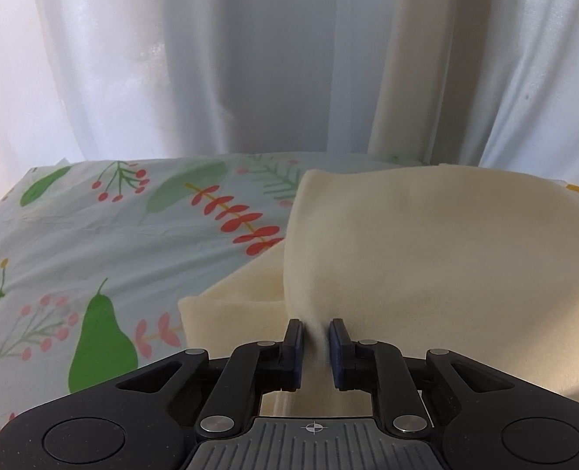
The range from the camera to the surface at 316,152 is 33 cm.
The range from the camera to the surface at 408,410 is 6 cm.
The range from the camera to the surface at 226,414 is 6 cm.
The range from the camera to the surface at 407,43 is 24 cm.
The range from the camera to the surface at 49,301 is 21 cm.
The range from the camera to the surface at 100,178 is 31 cm.
